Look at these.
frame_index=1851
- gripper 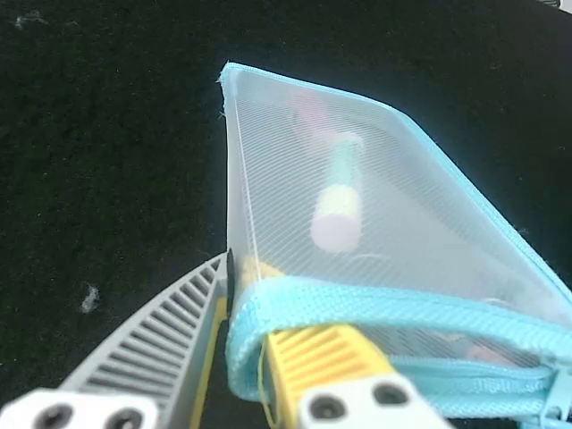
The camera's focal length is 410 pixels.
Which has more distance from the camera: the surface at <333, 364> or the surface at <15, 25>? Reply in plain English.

Between the surface at <15, 25> and the surface at <333, 364>, the one lying at greater depth is the surface at <15, 25>.

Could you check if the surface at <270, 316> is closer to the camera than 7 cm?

No

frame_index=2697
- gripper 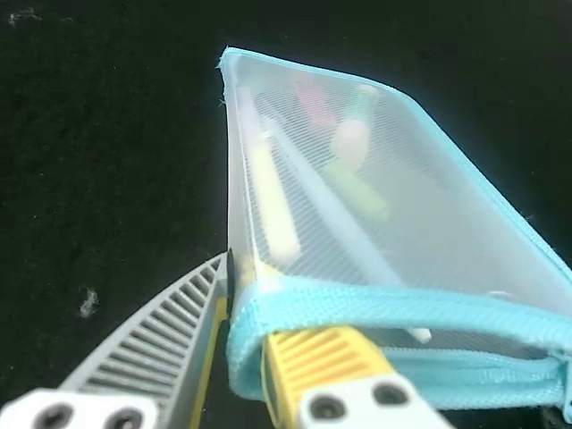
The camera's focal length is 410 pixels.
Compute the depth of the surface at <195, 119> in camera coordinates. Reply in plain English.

The z-distance from the camera to the surface at <195, 119> is 25.6 cm.

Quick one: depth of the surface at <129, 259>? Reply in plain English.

The distance between the lens and the surface at <129, 259> is 21.6 cm.

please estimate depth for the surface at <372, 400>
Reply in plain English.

From the viewpoint of this photo, the surface at <372, 400> is 7.3 cm away.

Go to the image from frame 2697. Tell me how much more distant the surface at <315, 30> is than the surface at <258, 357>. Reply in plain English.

The surface at <315, 30> sits deeper in the scene than the surface at <258, 357>, by 20.7 cm.

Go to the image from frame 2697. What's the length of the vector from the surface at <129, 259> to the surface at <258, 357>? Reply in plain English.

The actual distance between the surface at <129, 259> and the surface at <258, 357> is close to 13.6 cm.

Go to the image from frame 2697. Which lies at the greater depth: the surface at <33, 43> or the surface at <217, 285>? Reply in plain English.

Out of the surface at <33, 43> and the surface at <217, 285>, the one further from the camera is the surface at <33, 43>.

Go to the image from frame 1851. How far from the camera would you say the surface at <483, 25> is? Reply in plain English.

The distance from the camera to the surface at <483, 25> comes out to 34.8 cm.

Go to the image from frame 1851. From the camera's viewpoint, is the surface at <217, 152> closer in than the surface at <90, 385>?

No

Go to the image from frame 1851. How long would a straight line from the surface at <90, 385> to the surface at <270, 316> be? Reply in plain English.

A straight line from the surface at <90, 385> to the surface at <270, 316> would be 4.0 cm long.

